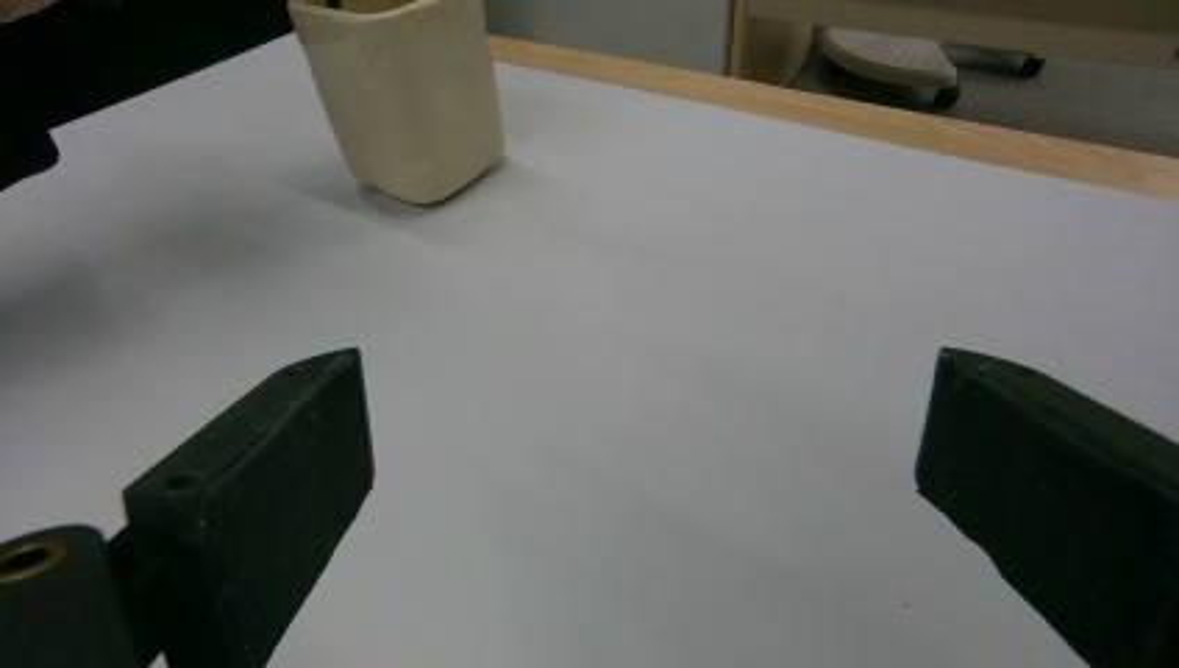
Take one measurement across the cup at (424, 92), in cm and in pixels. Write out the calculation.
True span ≈ 9.2 cm
Edges: (327, 108), (492, 81)
Span in pixels = √((492 − 327)² + (108 − 81)²) = 167 px
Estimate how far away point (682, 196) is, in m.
0.347
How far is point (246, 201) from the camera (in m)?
0.379
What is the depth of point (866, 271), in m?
0.290
